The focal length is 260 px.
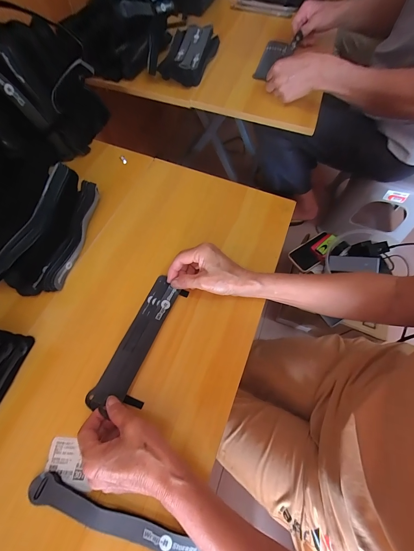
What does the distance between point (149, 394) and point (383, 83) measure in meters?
0.69

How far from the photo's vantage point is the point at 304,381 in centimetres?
46.7

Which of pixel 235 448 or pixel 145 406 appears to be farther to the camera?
pixel 235 448

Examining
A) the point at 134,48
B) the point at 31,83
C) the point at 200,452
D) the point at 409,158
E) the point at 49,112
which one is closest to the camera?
the point at 200,452

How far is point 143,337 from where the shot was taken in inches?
14.42

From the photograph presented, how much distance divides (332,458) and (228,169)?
92.3 cm

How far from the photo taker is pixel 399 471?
0.767 feet

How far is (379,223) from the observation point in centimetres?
113.9

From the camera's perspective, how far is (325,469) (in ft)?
1.17

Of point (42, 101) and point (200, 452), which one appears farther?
point (42, 101)

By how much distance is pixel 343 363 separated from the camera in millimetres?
428

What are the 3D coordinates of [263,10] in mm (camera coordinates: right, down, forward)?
(182, -858, 824)

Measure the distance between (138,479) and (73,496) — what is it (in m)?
0.09

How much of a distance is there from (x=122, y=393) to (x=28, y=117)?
432mm

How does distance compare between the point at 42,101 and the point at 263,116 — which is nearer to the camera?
the point at 42,101

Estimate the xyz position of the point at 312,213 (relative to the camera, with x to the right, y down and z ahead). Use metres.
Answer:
(0.415, -0.245, 1.003)

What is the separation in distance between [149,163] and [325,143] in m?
0.51

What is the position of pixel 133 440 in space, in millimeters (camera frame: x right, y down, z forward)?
(-73, 164, 254)

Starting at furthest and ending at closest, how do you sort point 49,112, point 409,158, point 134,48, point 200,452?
point 409,158 > point 134,48 > point 49,112 > point 200,452

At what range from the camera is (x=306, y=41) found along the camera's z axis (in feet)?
2.33

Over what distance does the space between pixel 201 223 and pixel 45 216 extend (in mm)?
250

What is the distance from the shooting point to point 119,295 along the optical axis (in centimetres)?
44.3

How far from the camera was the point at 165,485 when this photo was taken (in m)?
0.24
